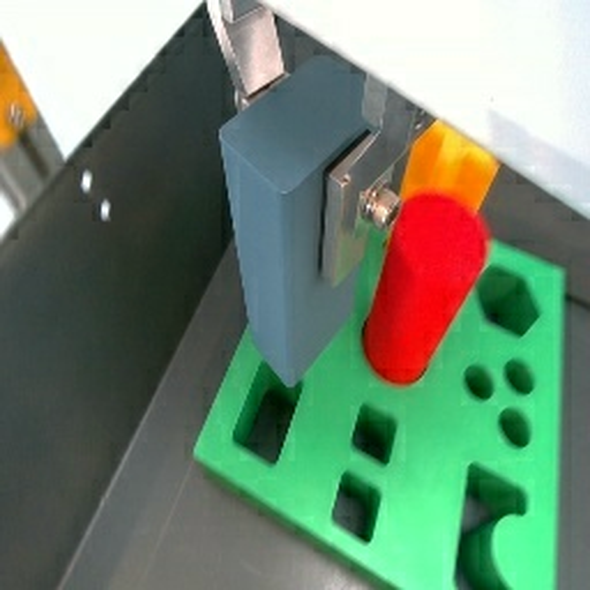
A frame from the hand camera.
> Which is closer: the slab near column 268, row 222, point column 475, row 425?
slab near column 268, row 222
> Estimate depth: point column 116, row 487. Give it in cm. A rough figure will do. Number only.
28
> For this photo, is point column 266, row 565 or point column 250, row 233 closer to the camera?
point column 250, row 233
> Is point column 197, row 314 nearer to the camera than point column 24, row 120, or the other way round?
point column 24, row 120
